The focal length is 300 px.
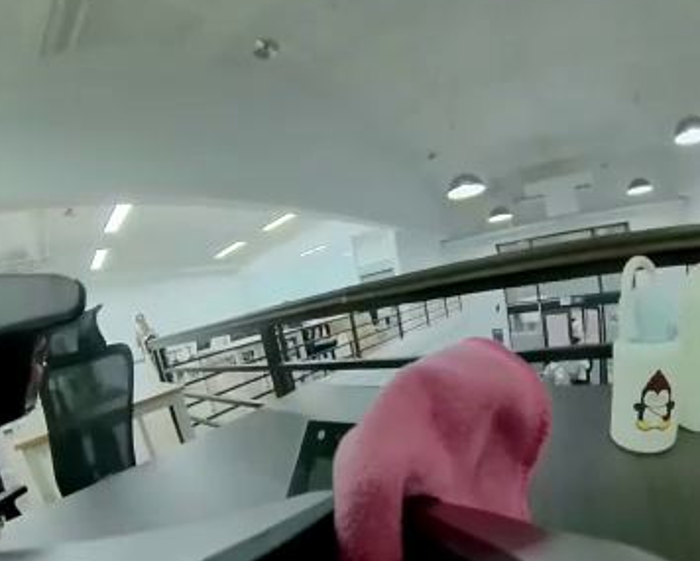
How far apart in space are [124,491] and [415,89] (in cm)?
441.6

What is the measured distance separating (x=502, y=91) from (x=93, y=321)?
4.794m

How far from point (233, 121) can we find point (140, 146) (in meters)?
0.958

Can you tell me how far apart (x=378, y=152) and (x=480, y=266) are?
4493 millimetres

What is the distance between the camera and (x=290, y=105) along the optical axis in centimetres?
331.9

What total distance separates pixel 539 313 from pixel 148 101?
858.6 centimetres

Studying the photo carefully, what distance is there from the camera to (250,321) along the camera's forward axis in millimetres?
1170

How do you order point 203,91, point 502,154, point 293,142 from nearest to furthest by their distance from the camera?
point 203,91 < point 293,142 < point 502,154

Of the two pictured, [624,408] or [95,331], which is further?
[95,331]

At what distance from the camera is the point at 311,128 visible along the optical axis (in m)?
3.606

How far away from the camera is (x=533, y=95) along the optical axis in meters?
3.559

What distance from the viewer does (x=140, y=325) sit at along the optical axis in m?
4.997

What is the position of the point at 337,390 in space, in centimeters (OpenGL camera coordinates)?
(-3.7, -29.8, -77.0)

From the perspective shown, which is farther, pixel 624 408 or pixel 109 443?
pixel 109 443

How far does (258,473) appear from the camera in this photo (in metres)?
0.379

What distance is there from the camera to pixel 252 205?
3.129 m

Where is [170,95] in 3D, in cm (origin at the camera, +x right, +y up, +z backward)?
(-159.0, 171.6, -235.4)

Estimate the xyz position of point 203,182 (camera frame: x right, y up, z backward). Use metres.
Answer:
(-1.354, 0.951, -2.669)

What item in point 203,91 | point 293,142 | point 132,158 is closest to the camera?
point 132,158

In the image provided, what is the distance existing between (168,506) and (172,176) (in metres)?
2.805

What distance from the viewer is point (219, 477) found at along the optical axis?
0.378m

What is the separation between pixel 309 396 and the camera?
2.464ft

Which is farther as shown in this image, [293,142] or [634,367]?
[293,142]
